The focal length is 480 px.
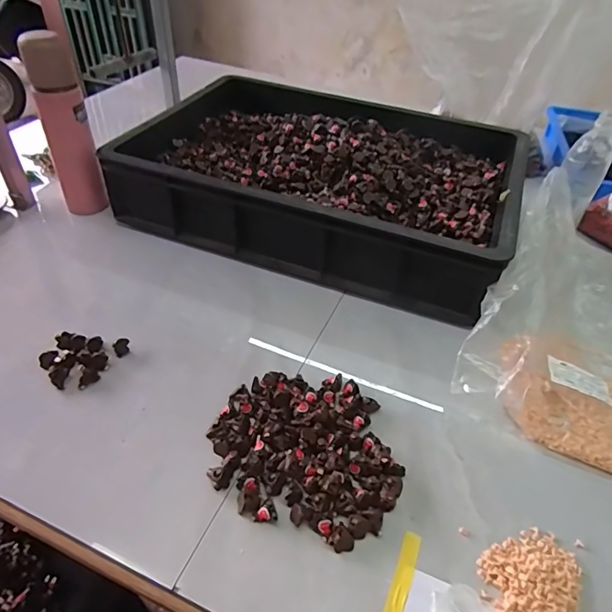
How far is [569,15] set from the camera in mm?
862

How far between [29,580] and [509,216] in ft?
2.544

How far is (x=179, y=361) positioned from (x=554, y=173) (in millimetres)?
561

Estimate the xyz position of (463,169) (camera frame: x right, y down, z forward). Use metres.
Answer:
(0.269, -0.233, 0.811)

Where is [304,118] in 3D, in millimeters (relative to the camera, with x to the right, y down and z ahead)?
(-3, -334, 845)

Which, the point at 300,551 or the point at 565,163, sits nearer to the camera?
the point at 300,551

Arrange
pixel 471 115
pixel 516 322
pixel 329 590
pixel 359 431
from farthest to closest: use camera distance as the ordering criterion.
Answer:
pixel 471 115 > pixel 516 322 > pixel 359 431 > pixel 329 590

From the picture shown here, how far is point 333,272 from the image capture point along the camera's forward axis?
25.98 inches

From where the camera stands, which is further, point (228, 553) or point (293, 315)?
point (293, 315)

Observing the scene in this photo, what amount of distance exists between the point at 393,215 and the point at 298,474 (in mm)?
429

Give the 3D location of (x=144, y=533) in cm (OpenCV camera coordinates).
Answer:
(-14.3, 20.1, 42.1)

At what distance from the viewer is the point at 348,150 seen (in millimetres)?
766

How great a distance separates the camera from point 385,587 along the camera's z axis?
40.2 centimetres

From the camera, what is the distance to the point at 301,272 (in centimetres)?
68.1

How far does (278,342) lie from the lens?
601mm

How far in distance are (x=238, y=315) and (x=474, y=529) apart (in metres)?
0.371

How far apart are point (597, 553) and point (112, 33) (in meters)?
2.628

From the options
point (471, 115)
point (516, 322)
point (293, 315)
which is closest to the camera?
point (516, 322)

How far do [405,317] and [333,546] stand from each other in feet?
1.023

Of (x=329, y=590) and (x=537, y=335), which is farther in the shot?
(x=537, y=335)

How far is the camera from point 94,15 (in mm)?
2178

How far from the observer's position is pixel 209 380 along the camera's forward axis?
55.4 cm

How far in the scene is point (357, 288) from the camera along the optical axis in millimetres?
659
